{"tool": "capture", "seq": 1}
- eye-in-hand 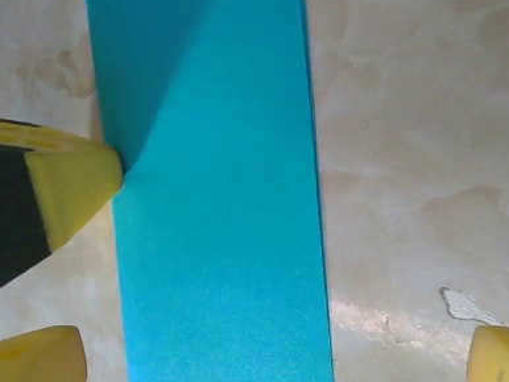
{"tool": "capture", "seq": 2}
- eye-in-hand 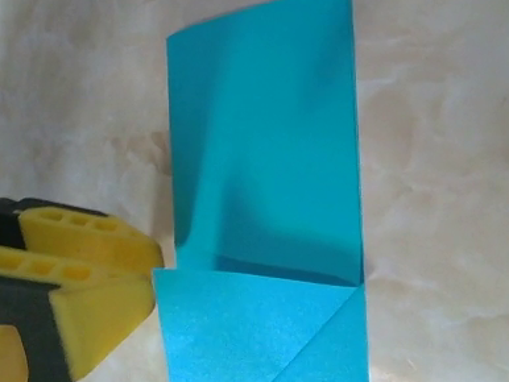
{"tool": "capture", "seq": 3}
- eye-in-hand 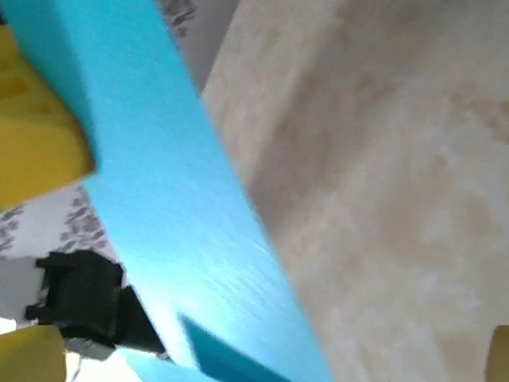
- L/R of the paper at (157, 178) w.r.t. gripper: Left
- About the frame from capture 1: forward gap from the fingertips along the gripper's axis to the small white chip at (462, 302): 3.0 centimeters
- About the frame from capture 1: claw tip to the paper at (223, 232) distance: 8.2 centimeters
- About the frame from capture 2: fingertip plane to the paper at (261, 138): 11.7 centimeters
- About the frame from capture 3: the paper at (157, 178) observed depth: 10.6 centimeters
